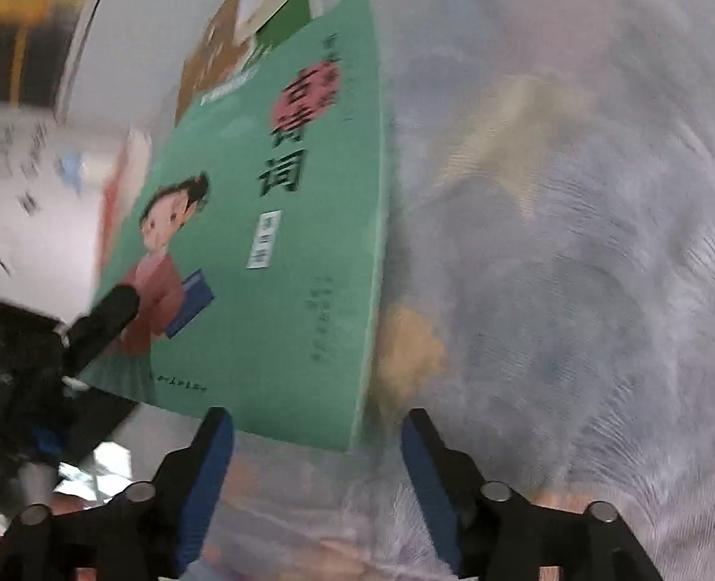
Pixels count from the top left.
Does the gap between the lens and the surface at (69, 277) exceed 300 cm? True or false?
false

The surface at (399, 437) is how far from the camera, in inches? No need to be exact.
4 in from the camera.

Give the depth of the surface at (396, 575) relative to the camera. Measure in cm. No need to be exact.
Roughly 10 cm from the viewpoint.

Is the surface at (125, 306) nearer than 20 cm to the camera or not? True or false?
true

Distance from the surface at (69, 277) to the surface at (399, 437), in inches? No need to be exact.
71 in

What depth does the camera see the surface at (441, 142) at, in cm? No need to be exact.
Its depth is about 11 cm.

